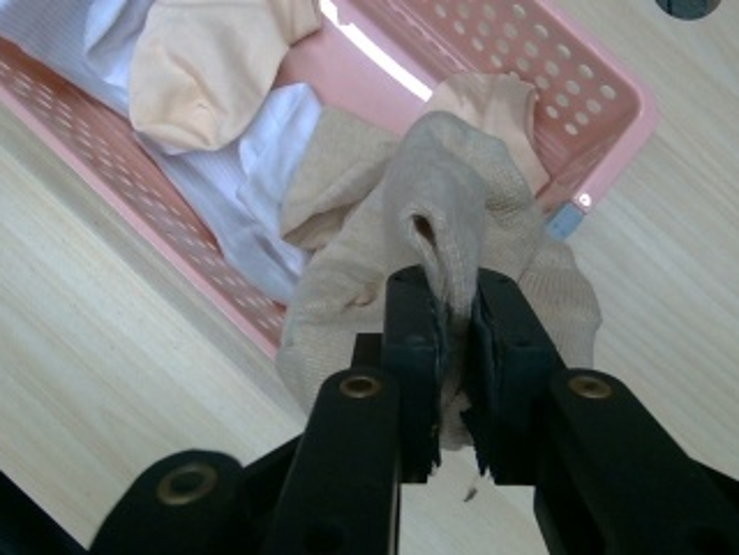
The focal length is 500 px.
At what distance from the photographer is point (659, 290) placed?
0.992 ft

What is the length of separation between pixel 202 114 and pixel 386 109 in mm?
109

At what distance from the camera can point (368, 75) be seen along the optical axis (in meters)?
0.316

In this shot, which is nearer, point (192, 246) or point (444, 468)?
point (192, 246)

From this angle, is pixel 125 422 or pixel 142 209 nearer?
pixel 142 209

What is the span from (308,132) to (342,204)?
60mm

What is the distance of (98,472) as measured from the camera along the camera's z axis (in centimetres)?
31.3

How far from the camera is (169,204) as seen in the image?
0.977 ft

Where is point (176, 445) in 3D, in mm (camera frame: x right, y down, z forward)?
(-116, 101, 311)

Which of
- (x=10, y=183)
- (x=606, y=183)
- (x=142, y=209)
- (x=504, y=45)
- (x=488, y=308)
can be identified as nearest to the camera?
(x=488, y=308)

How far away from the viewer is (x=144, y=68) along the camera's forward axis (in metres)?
0.290

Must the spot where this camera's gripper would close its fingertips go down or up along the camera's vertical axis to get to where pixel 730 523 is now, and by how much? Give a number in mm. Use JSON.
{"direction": "down", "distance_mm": 17}

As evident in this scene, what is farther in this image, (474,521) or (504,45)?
(474,521)

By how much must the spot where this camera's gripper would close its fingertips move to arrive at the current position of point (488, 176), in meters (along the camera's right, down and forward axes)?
(0.017, -0.035, 0.029)

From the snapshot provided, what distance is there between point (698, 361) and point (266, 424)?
27.0cm

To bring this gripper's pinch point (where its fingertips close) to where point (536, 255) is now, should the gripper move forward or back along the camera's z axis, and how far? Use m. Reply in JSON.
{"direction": "forward", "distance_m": 0.038}

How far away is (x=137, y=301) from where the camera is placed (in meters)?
0.317

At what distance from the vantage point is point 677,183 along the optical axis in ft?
1.003

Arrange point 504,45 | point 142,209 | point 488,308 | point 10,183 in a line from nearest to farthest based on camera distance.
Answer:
point 488,308 < point 142,209 < point 504,45 < point 10,183

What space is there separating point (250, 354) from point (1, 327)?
15.3cm

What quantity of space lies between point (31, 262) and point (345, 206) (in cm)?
20.1

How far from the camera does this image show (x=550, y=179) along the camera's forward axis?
11.87 inches

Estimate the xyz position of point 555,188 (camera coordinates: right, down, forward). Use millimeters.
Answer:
(105, -50, 276)

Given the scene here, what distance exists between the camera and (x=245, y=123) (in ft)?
0.932

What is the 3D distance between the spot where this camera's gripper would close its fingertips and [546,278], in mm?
48

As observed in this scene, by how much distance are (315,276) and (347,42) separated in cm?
22.3

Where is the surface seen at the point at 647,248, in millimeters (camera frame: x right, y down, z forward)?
(176, -18, 304)
